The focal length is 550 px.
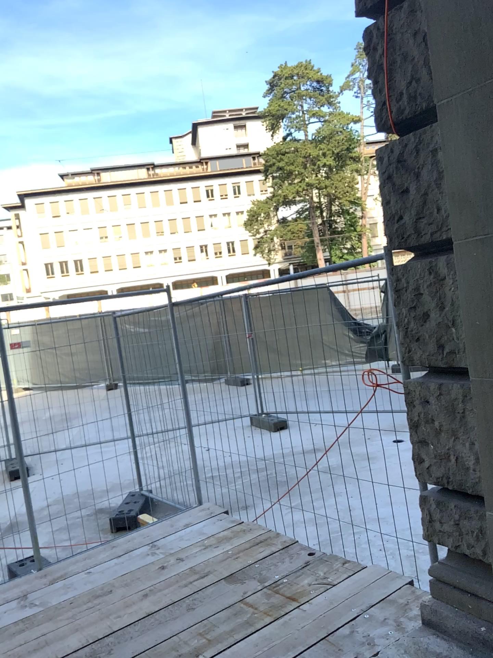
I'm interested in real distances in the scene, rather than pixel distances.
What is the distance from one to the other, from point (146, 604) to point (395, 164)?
255 centimetres

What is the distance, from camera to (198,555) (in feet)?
11.3

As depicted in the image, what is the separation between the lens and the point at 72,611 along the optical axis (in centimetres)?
298

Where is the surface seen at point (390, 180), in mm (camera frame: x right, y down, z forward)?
(600, -587, 2271)

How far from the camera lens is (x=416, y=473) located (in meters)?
2.37

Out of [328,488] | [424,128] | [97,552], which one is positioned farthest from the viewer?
[328,488]

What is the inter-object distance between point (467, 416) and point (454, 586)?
2.52 feet

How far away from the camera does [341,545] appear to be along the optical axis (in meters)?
3.98

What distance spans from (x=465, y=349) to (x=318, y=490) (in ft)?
10.4

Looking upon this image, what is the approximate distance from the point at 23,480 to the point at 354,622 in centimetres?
236

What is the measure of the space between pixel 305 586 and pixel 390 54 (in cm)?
259

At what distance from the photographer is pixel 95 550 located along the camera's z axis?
12.3 feet

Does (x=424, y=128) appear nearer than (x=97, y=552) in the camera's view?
Yes

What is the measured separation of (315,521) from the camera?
4.38 m

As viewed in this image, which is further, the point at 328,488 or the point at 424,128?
the point at 328,488

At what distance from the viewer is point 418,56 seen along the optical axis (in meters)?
2.07

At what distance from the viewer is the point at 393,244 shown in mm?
2359

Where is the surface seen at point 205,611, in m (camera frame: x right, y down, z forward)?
(-0.20, 1.47, 2.79)

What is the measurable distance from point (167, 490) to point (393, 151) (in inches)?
148

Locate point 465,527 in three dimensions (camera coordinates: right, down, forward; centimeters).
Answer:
(89, 83, 222)

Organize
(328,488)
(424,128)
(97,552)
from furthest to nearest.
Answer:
(328,488)
(97,552)
(424,128)

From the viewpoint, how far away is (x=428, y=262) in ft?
7.20
